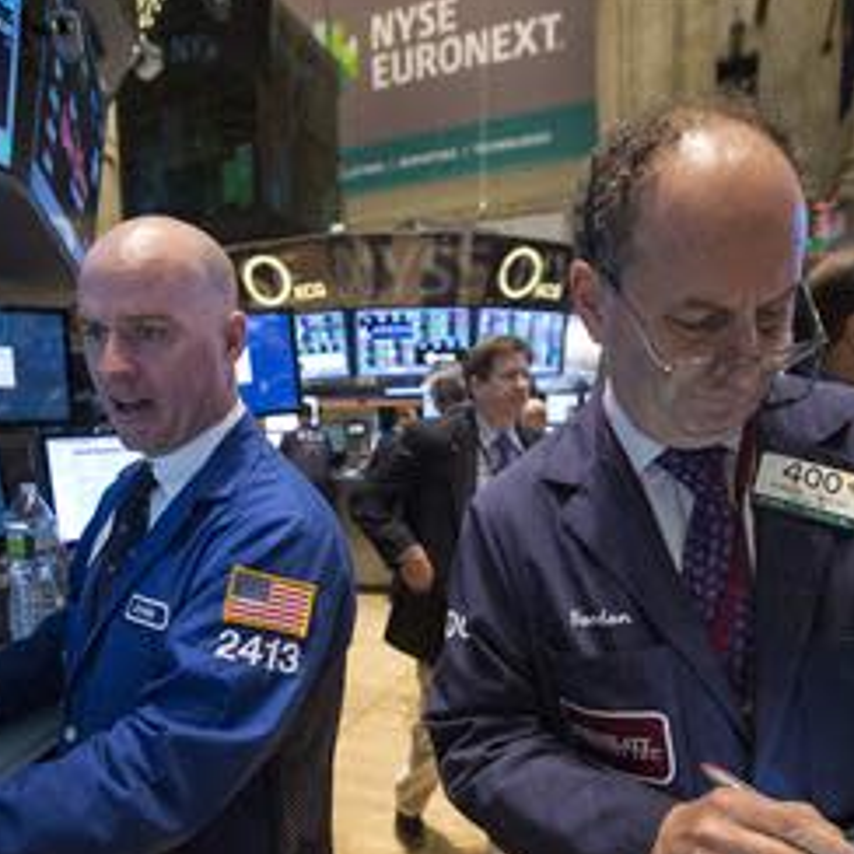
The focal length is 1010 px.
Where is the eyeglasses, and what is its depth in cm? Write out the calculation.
Location: (729, 358)
Opposite edges: (635, 334), (824, 348)
Apparent size = √((824 − 635)² + (348 − 334)²) = 190 px
Real size ≈ 13.9 cm
Distance = focal length × real size ÷ apparent size = 1010 × 13.9 ÷ 190 = 73.9 cm
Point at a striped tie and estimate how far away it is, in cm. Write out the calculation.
Location: (715, 561)
Opposite edges: (694, 449), (747, 708)
Apparent size = √((747 − 694)² + (708 − 449)²) = 264 px
Real size ≈ 20.2 cm
Distance = focal length × real size ÷ apparent size = 1010 × 20.2 ÷ 264 = 77.3 cm
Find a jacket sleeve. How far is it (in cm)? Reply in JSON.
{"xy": [138, 750], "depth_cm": 78.9}
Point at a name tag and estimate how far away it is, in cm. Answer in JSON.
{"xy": [810, 491], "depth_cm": 74.8}
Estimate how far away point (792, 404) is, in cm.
80.0
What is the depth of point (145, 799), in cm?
77.6
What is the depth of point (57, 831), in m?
0.757
